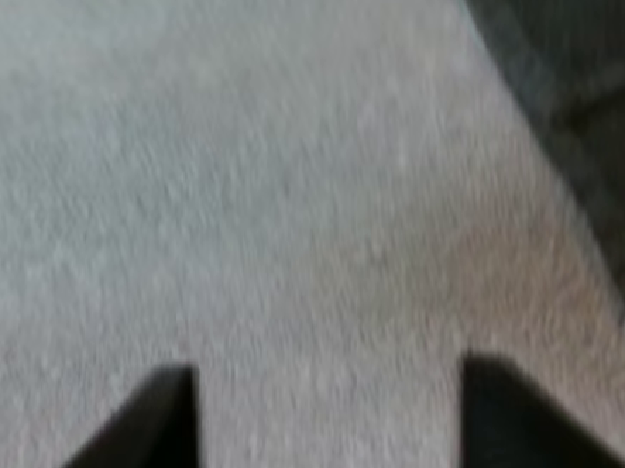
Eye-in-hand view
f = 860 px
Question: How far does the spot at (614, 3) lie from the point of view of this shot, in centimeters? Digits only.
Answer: 30.1

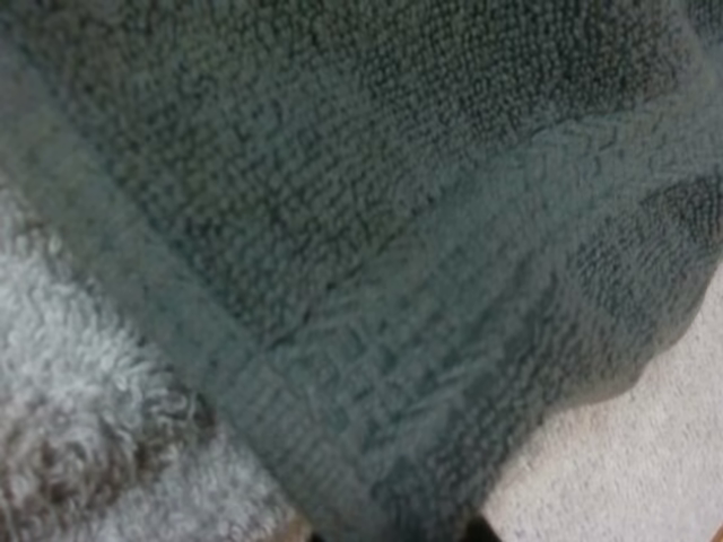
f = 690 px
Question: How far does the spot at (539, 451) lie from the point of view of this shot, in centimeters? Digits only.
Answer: 17.2

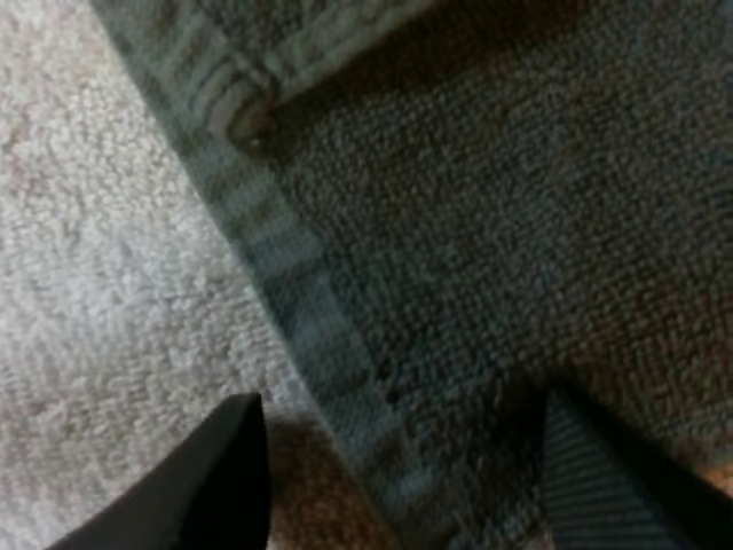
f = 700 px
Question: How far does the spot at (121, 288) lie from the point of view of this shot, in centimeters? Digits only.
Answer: 11.4

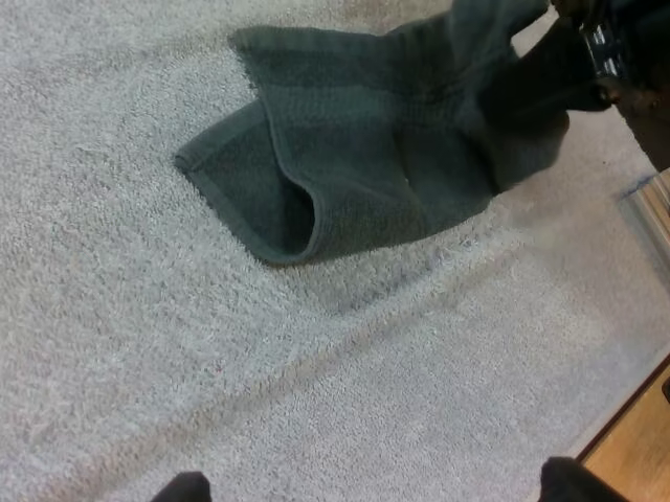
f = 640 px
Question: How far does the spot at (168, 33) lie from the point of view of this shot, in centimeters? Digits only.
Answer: 33.6

